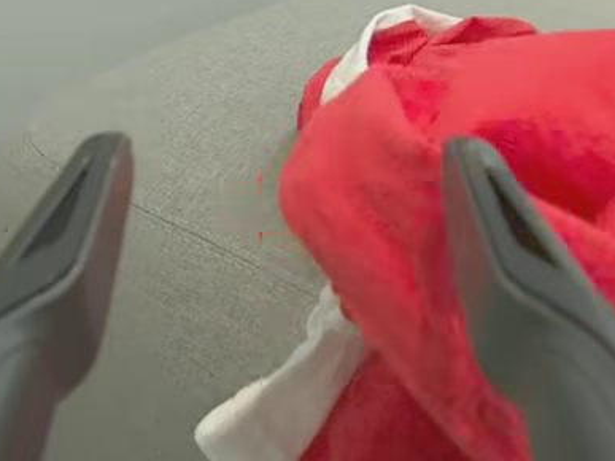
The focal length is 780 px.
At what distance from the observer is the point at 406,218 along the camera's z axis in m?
0.122

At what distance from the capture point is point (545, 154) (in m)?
0.133

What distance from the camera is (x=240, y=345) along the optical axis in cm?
39.0

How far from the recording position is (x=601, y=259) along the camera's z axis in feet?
0.348

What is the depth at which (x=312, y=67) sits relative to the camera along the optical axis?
0.523 m

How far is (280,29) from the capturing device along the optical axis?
59.6cm

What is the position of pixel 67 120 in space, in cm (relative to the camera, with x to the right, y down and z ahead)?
(-14.9, -6.9, 47.5)

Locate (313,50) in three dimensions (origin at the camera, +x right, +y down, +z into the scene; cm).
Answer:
(0.6, -13.1, 55.5)

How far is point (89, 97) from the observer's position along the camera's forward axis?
490 millimetres

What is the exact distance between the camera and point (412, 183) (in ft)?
0.395

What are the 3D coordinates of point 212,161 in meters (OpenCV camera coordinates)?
(-0.053, -0.039, 0.436)

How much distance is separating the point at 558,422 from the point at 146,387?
14.29 inches

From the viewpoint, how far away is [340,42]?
1.871 ft

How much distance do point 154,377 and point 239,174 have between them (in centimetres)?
11.5

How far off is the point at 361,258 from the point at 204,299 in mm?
283
